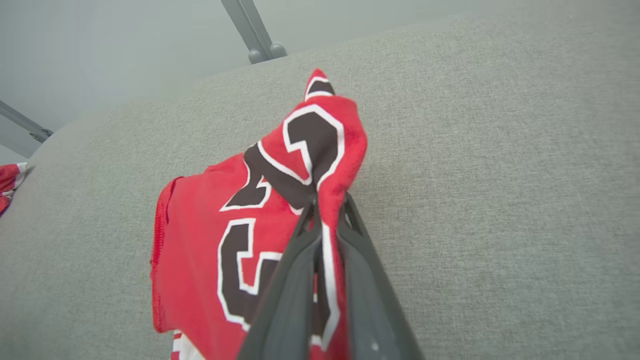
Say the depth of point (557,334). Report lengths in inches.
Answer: 5.2 inches
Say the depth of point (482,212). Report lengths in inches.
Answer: 6.8 inches
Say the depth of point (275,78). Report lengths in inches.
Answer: 13.4 inches
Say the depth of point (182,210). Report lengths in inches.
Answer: 6.2 inches
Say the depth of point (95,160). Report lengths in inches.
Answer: 14.4 inches
